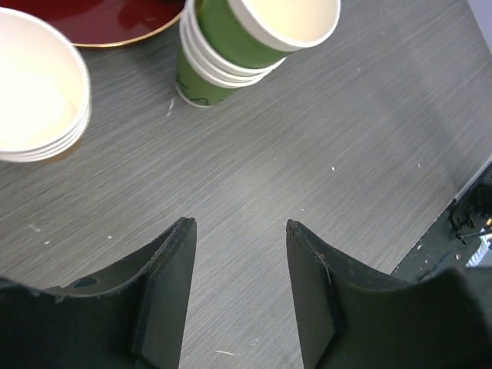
Query: After a 60 mm push forward along its pointing axis, is the end effector still shy of the cup seen at <44, 86>?
Result: yes
Query: Estimate how far from the lens the red plate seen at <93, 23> is.
Result: It's roughly 321 mm from the lens.
Query: which way to nudge the arm for the red plate, left or right
Result: My answer: left.
